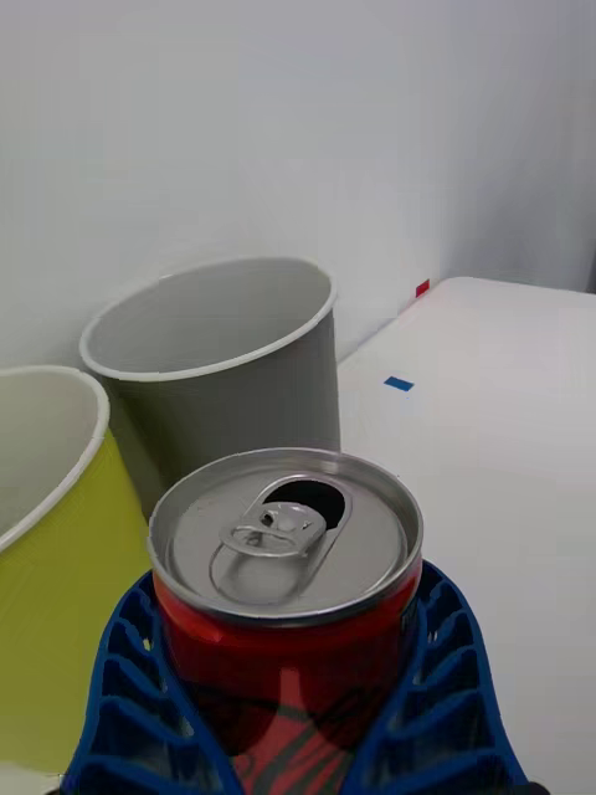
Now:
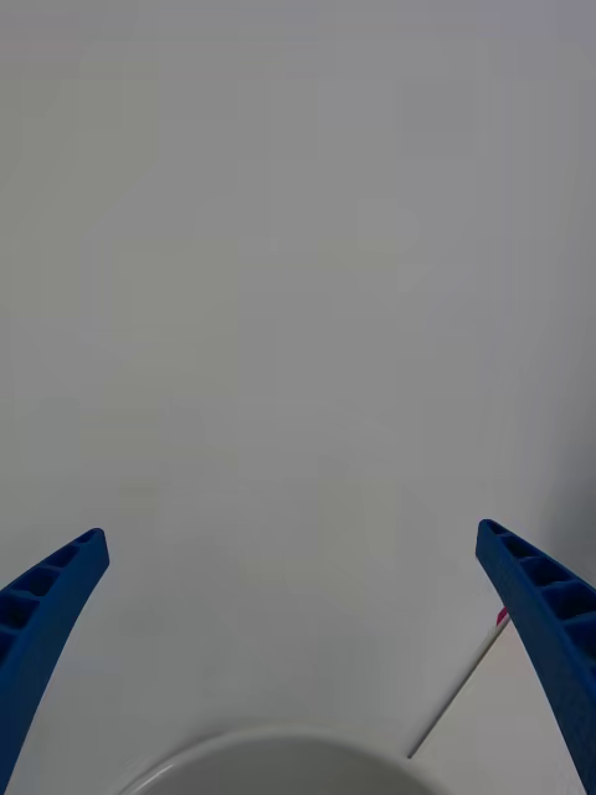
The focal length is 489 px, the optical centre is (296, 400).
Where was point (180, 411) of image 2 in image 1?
[115, 54]
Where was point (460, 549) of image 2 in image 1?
[360, 209]
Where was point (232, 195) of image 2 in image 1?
out of view
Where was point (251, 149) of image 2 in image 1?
out of view
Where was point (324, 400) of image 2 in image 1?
[209, 60]
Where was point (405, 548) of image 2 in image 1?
[305, 192]
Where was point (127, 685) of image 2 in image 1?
[126, 220]
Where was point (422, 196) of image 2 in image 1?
out of view
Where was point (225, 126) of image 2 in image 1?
out of view
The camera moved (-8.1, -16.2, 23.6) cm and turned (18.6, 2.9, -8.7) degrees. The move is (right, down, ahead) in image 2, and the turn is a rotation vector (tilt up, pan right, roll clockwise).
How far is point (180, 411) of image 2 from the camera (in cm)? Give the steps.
In image 1: (115, 54)
Lens distortion: small
With the camera's turn undone = (115, 54) rotated by (-18.6, -2.9, 8.7) degrees = (153, 229)
Parallax in y = 229 − 411 = -182 px
Pixels from centre = 229 − 400 = -171 px
Depth = (focal length × move down − pixels from centre × move ahead) / parallax = (489 × (-16.2) − (-171) × 23.6) / (-182) = (-7921.8 − (-4035.6)) / (-182) = -3886.2 / (-182) = 21.4 cm
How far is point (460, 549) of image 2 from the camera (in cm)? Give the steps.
In image 1: (360, 209)
Lens distortion: small
With the camera's turn undone = (360, 209) rotated by (-18.6, -2.9, 8.7) degrees = (346, 386)
Parallax in y = 386 − 549 = -163 px
Pixels from centre = 386 − 400 = -14 px
Depth = (focal length × move down − pixels from centre × move ahead) / parallax = (489 × (-16.2) − (-14) × 23.6) / (-163) = (-7921.8 − (-330.4)) / (-163) = -7591.4 / (-163) = 46.6 cm
